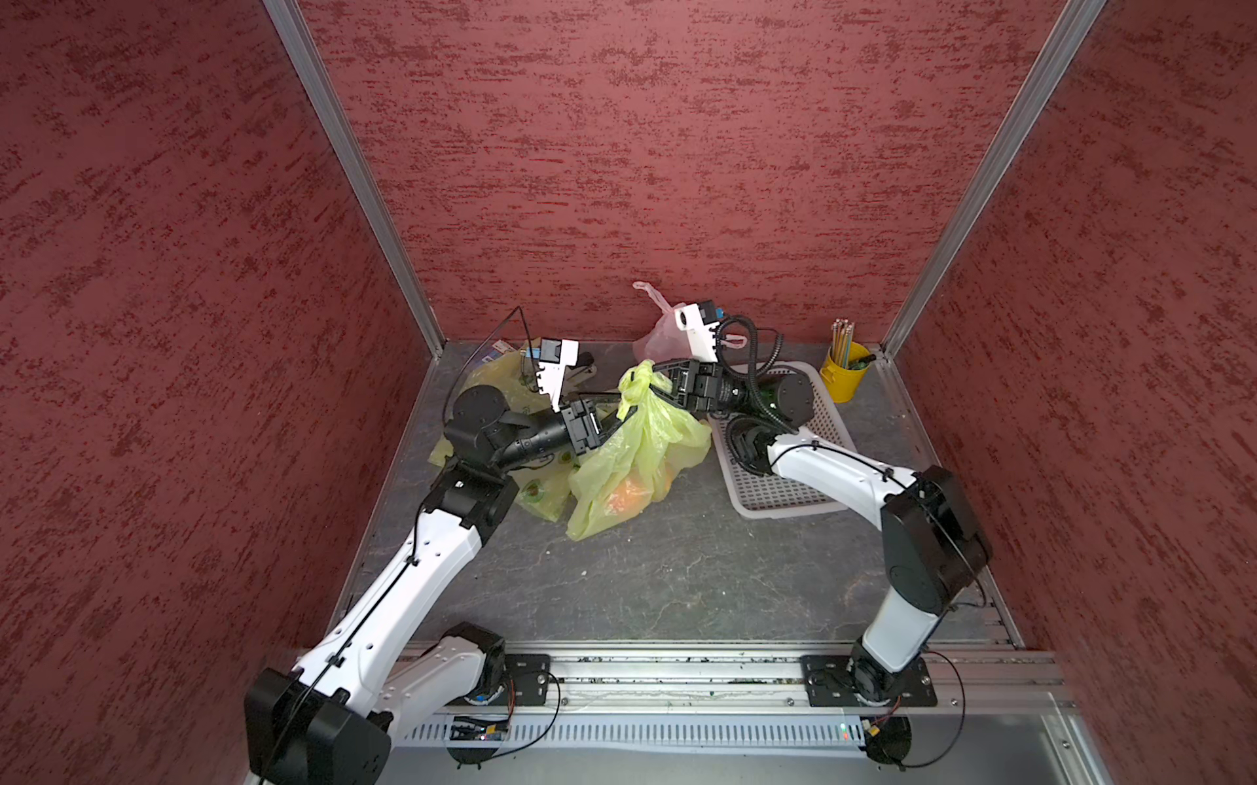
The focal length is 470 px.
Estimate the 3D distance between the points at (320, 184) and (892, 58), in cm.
98.1
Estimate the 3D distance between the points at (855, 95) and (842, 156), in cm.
10.4
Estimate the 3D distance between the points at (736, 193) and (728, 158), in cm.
7.1
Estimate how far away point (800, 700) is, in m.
0.749
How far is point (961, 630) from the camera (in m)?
0.816
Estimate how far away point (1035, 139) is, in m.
0.824
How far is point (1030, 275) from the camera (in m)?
0.830
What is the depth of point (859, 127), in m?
0.849
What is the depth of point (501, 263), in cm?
108.0
